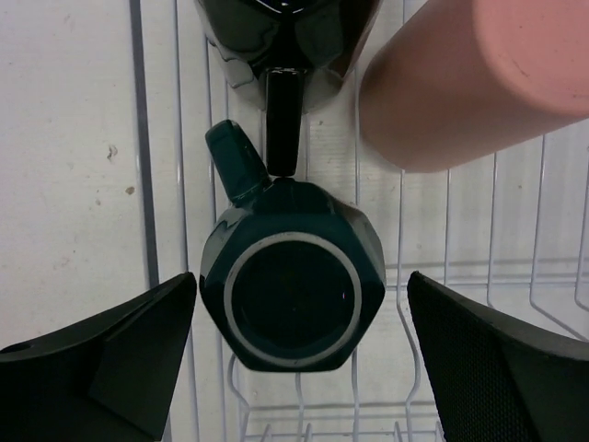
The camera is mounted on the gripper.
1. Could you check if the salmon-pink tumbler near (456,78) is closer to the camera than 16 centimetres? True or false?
true
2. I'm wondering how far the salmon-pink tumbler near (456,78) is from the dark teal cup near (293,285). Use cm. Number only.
8.6
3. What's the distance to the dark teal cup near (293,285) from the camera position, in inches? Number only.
4.8
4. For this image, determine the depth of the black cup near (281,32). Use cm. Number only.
12.4
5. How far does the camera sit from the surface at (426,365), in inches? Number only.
5.1
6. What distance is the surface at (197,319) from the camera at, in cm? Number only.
26.4
